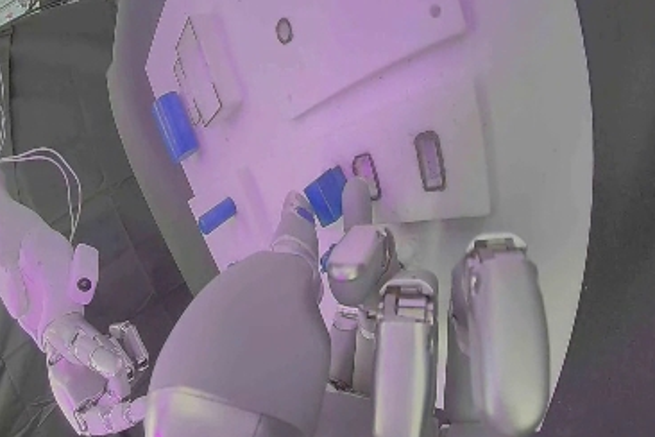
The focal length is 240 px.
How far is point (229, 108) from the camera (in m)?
0.175
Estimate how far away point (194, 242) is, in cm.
43.2
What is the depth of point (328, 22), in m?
0.103
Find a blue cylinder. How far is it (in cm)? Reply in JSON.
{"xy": [172, 120], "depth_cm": 22.0}
